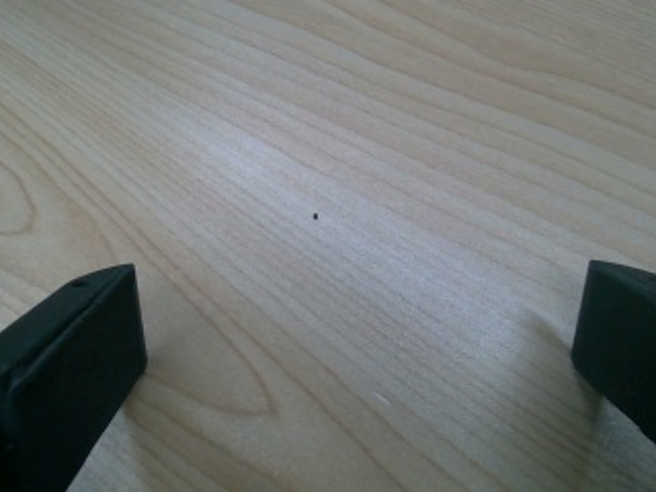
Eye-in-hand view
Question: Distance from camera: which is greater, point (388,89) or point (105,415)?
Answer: point (388,89)

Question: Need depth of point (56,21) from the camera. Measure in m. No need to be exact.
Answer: approx. 0.14 meters

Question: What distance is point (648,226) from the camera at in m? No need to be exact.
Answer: approx. 0.11 meters

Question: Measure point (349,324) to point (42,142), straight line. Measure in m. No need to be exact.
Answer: approx. 0.10 meters

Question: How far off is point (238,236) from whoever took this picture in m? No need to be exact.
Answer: approx. 0.11 meters

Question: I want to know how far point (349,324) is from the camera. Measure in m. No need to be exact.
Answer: approx. 0.10 meters

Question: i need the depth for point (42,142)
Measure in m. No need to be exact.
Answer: approx. 0.12 meters

